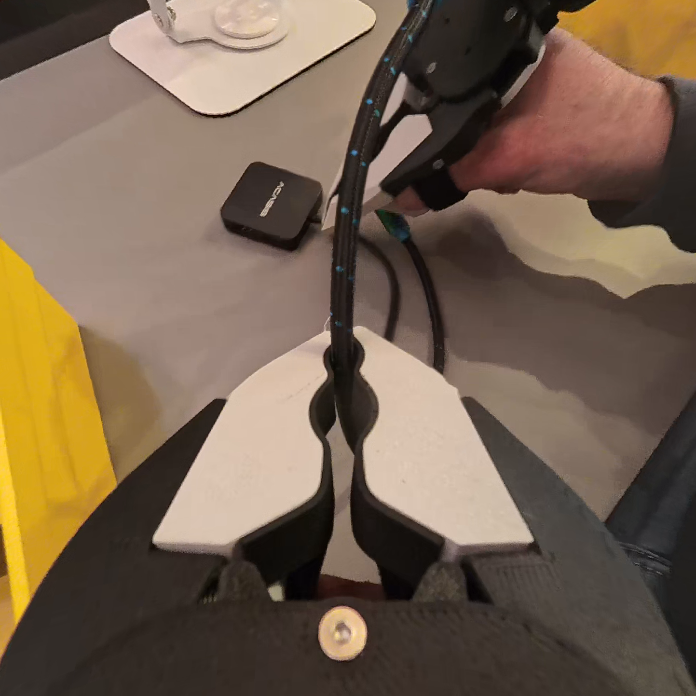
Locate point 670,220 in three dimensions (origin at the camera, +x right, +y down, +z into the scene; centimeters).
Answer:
(17.8, -7.0, 22.0)

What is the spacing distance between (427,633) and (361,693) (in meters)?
0.010

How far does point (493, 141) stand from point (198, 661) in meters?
0.246

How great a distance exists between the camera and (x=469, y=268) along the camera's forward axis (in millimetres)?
287

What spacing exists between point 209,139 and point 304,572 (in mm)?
335

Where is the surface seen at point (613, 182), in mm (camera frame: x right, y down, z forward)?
(141, -88, 212)

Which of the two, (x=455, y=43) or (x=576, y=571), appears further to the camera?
(x=455, y=43)

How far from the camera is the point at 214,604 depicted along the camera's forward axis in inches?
1.98

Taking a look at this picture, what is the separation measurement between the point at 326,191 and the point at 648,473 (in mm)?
310

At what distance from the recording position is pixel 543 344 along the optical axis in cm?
26.3

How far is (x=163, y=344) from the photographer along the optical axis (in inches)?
9.91

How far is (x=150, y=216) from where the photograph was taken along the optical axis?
296 mm

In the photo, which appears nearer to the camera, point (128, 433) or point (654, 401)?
point (128, 433)

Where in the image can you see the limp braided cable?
(346, 222)

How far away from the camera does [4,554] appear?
0.162 meters

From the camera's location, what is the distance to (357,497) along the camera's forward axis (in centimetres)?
7.1

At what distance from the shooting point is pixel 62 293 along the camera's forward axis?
265 millimetres

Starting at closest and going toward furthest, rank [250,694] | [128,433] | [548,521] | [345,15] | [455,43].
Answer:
1. [250,694]
2. [548,521]
3. [455,43]
4. [128,433]
5. [345,15]
